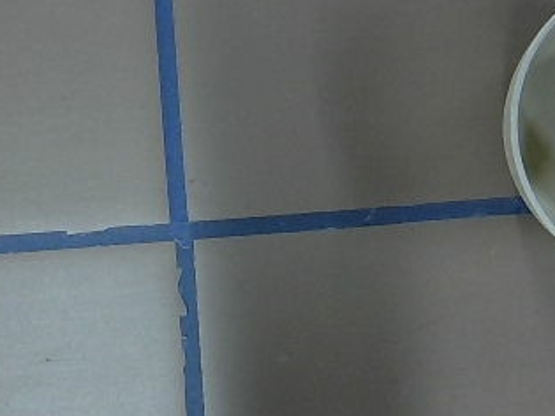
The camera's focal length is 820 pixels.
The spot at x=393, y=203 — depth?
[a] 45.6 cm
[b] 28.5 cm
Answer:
a
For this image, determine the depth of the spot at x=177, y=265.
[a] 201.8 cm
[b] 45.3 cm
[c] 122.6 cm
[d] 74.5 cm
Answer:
b
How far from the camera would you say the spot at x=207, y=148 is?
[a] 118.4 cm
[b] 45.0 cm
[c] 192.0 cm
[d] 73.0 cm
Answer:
b
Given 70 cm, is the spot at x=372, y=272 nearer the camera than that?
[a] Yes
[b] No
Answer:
a
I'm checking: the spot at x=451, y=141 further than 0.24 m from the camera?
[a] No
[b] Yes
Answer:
b
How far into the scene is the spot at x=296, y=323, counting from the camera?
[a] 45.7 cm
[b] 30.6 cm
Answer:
a
